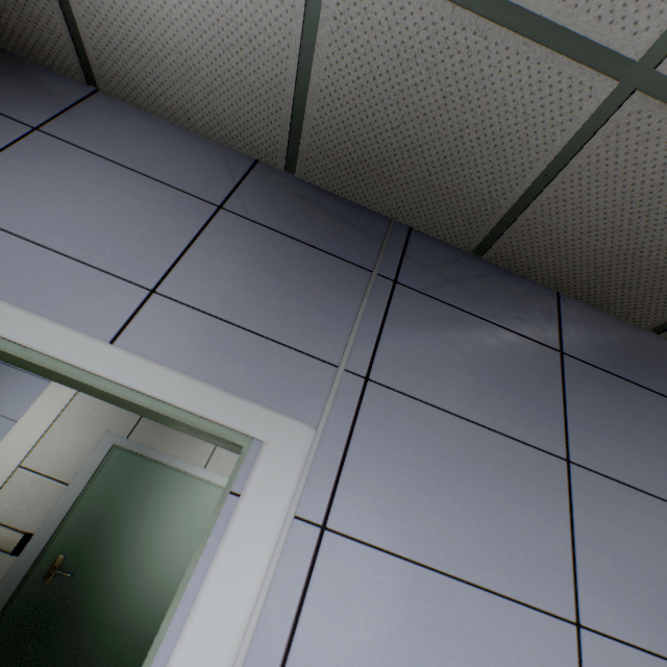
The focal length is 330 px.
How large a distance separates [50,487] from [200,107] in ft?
12.8

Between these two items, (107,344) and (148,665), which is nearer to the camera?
(148,665)

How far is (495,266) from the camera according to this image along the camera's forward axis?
1665 millimetres

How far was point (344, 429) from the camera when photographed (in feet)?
3.59

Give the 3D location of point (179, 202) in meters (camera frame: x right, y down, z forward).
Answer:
(-0.64, -0.54, 1.38)

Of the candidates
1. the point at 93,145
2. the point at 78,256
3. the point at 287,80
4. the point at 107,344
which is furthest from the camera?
the point at 93,145

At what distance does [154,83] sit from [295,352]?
4.49ft

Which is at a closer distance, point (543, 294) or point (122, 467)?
point (543, 294)

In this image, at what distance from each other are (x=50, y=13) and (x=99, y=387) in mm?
1586

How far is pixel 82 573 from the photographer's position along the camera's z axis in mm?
3125

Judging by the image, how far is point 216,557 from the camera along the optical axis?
850mm

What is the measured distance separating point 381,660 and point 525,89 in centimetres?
172

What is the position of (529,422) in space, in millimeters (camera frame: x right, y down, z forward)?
(754, 342, 1280)

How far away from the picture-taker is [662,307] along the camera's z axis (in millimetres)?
1576

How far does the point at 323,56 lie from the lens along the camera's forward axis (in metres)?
1.19

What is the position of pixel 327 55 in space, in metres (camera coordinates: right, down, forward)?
(-0.02, -0.99, 1.19)

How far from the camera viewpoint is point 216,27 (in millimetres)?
1223

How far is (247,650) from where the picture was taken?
78cm

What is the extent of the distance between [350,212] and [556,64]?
0.87 m

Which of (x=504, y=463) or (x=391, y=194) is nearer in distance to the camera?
(x=504, y=463)

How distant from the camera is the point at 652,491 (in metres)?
1.27

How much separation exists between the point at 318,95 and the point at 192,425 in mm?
1293

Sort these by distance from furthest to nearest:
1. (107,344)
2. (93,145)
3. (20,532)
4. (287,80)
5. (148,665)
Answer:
(20,532) > (93,145) > (287,80) > (107,344) > (148,665)
